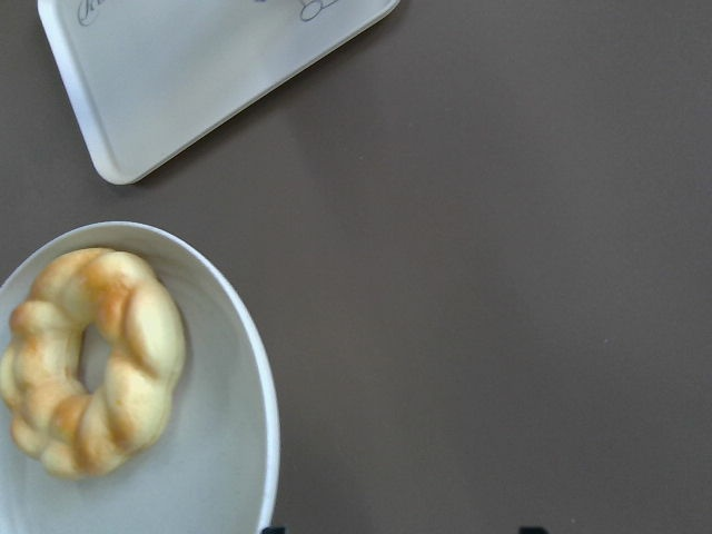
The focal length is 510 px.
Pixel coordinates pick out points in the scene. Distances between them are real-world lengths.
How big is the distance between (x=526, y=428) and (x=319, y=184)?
8.66 inches

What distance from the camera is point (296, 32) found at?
38.5 cm

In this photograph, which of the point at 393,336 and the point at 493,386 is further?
the point at 393,336

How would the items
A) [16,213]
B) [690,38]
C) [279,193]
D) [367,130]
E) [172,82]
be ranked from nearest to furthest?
1. [690,38]
2. [367,130]
3. [279,193]
4. [172,82]
5. [16,213]

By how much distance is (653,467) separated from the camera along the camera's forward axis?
0.996ft

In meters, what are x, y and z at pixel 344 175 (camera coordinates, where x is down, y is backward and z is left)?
(-0.066, -0.374, 0.010)

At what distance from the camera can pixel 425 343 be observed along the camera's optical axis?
1.153 ft

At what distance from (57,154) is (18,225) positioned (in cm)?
8.2

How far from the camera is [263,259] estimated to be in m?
0.398

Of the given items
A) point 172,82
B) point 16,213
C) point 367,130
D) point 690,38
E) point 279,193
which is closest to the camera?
point 690,38

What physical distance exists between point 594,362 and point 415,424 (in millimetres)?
123

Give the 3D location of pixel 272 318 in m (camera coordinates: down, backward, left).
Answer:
(0.041, -0.395, 0.066)

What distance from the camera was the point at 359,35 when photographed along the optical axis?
369 mm

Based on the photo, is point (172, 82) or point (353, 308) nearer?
point (353, 308)

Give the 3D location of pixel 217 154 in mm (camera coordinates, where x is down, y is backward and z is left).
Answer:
(-89, -412, 112)

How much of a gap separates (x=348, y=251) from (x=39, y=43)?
1.235 feet

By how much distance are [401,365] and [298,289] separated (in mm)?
95

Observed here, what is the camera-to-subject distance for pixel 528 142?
328mm

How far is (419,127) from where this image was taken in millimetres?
354

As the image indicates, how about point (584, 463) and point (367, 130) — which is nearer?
point (584, 463)

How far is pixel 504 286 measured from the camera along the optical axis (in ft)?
1.093

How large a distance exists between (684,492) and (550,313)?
0.414 ft

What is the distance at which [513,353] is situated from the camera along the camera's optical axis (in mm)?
331
